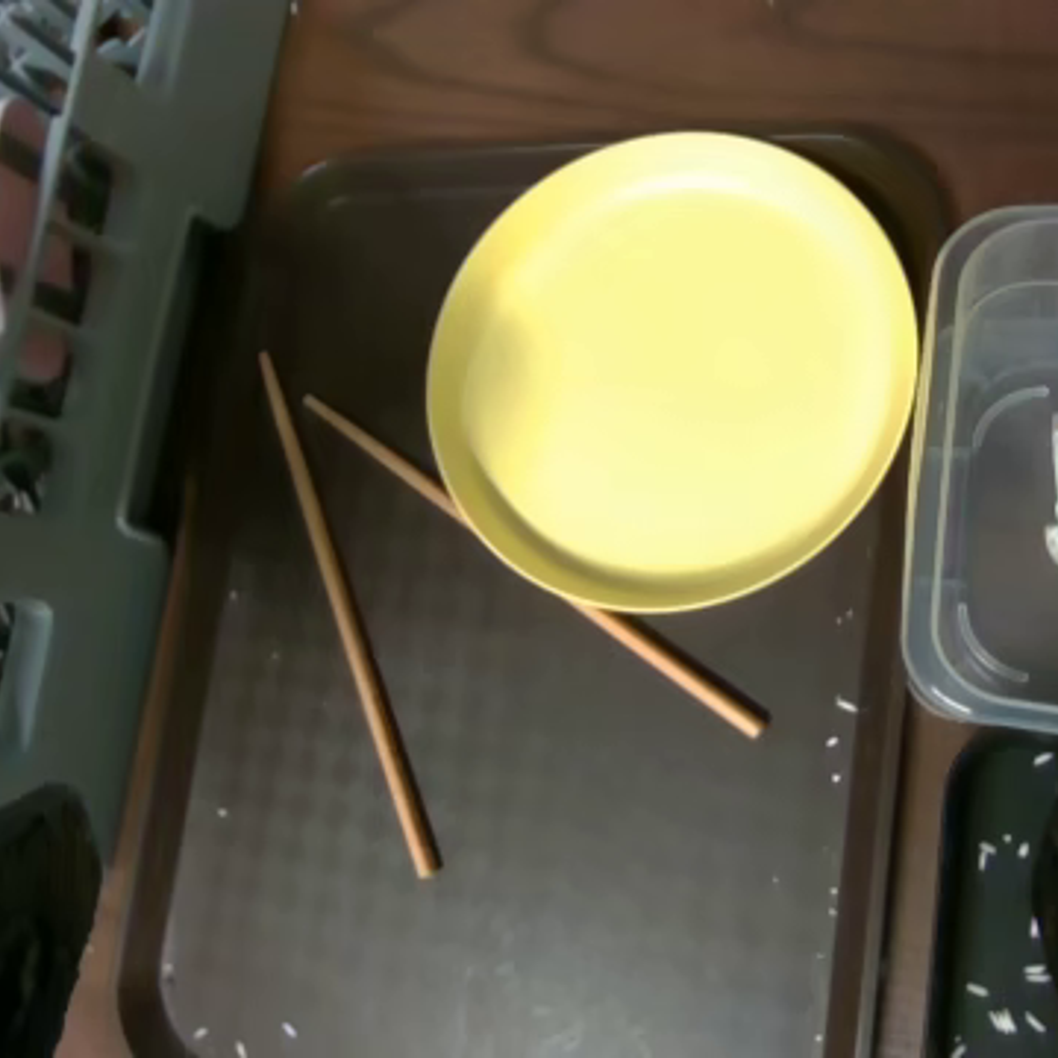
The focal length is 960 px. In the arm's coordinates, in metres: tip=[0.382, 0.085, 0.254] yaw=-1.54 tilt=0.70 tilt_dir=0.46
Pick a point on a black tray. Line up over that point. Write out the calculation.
Black tray: pixel (630, 924)
Where the gripper would land: (799, 761)
Offset right in the picture: about -0.062 m
Offset up in the picture: about -0.058 m
Picture right, in the arm's axes = (cos(yaw), sin(yaw)) = (cos(-1.54), sin(-1.54)) = (0.031, -1.000)
Picture up, in the arm's axes = (-sin(yaw), cos(yaw)) = (1.000, 0.031)
Move = offset right * picture right + offset up * picture up = -0.062 * (0.031, -1.000) + (-0.058) * (1.000, 0.031) = (-0.060, 0.060) m
Goal = tip + move = (0.382, 0.085) + (-0.060, 0.060) = (0.322, 0.145) m
Length of the move = sqrt((-0.060)^2 + 0.060^2) = 0.085 m
Lined up already (within 0.02 m)? 0.085 >= 0.02, so no
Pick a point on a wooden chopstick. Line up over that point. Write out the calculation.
Wooden chopstick: pixel (615, 627)
Where the gripper would land: (799, 761)
Offset right in the picture: about -0.065 m
Offset up in the picture: about 0.048 m
Picture right, in the arm's axes = (cos(yaw), sin(yaw)) = (cos(-1.54), sin(-1.54)) = (0.031, -1.000)
Picture up, in the arm's axes = (-sin(yaw), cos(yaw)) = (1.000, 0.031)
Move = offset right * picture right + offset up * picture up = -0.065 * (0.031, -1.000) + 0.048 * (1.000, 0.031) = (0.046, 0.066) m
Goal = tip + move = (0.382, 0.085) + (0.046, 0.066) = (0.428, 0.151) m
Length of the move = sqrt(0.046^2 + 0.066^2) = 0.080 m
Lined up already (within 0.02 m)? 0.080 >= 0.02, so no
